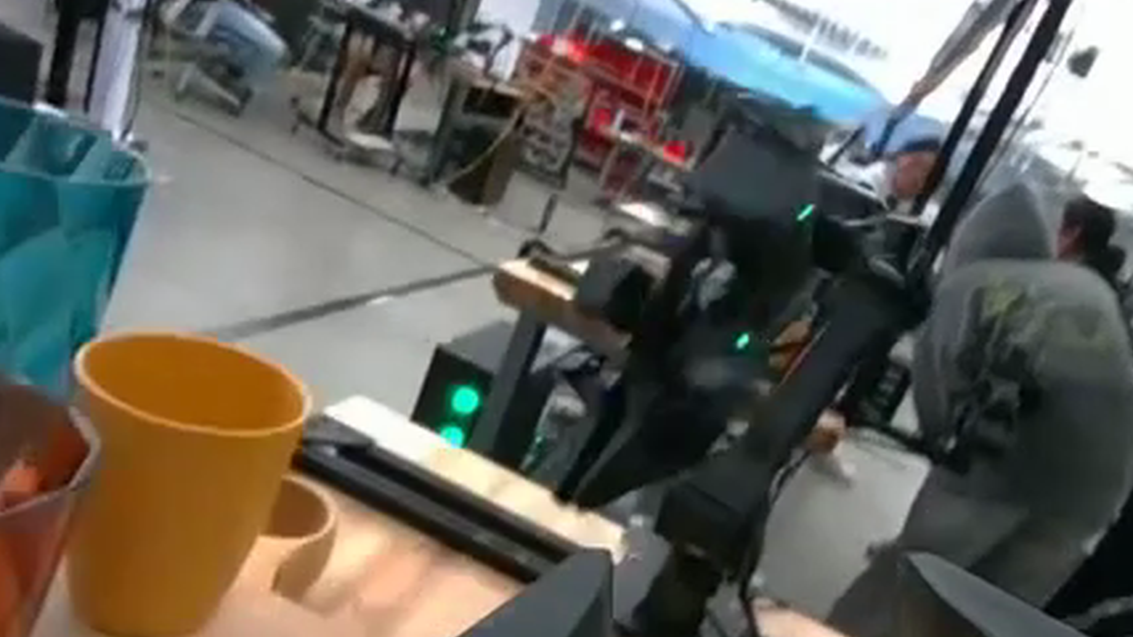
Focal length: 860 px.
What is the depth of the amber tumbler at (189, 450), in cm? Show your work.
Physical span ~ 11.7 cm
Edges: (185, 631), (193, 337)
Span in the image = sqrt((193 - 185)**2 + (631 - 337)**2) = 294 px
Depth = focal length * physical span / span in the image = 860 * 11.7 / 294 = 34.2 cm
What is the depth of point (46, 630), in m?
0.321
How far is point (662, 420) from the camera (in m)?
0.517
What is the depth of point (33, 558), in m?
0.226
